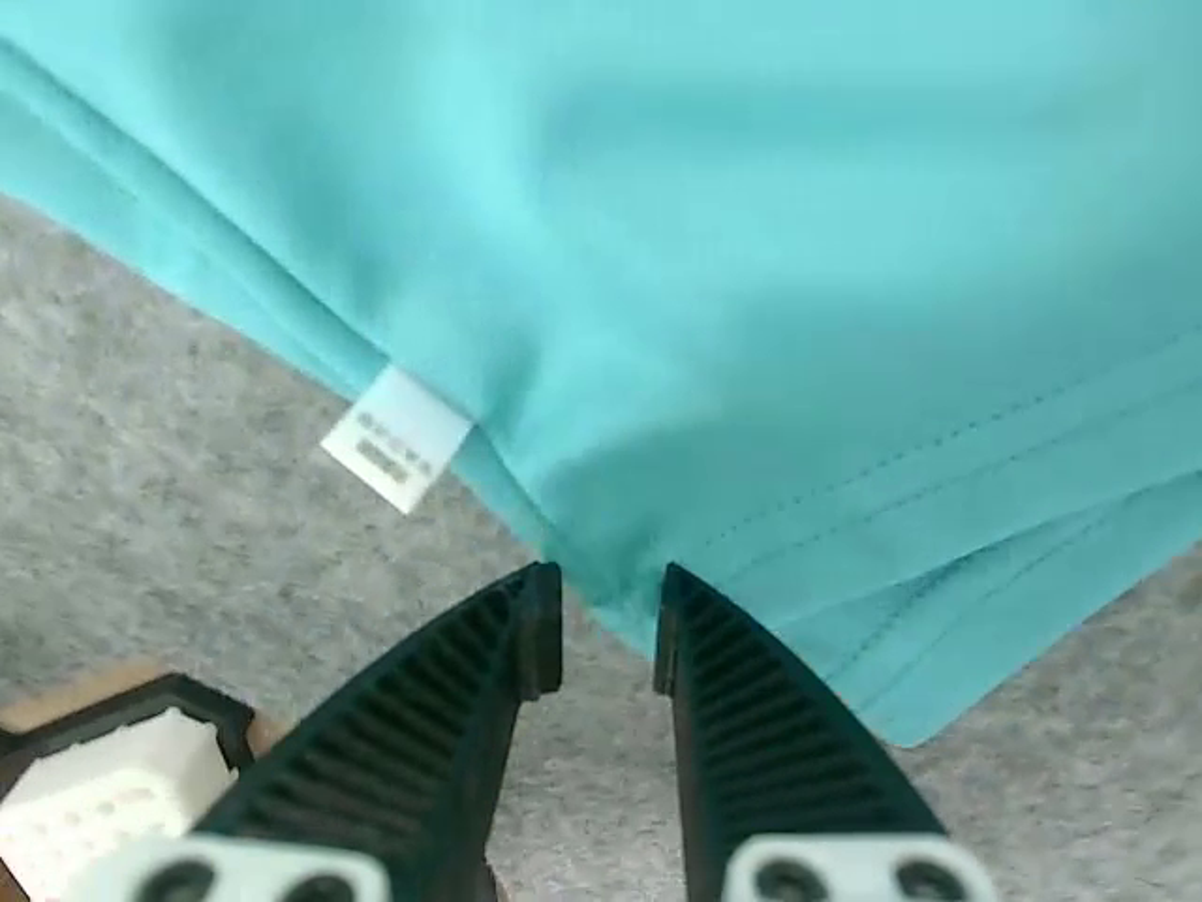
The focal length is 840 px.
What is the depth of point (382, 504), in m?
0.138
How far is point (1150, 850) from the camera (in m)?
0.161
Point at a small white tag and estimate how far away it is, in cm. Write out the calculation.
Pixel: (397, 438)
Endpoints: (356, 402), (442, 472)
Span in the image = sqrt((442 - 356)^2 + (472 - 402)^2) = 111 px
Physical span: about 1.6 cm
Depth = focal length * physical span / span in the image = 840 * 1.6 / 111 = 12.1 cm
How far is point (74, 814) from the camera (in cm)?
17.1
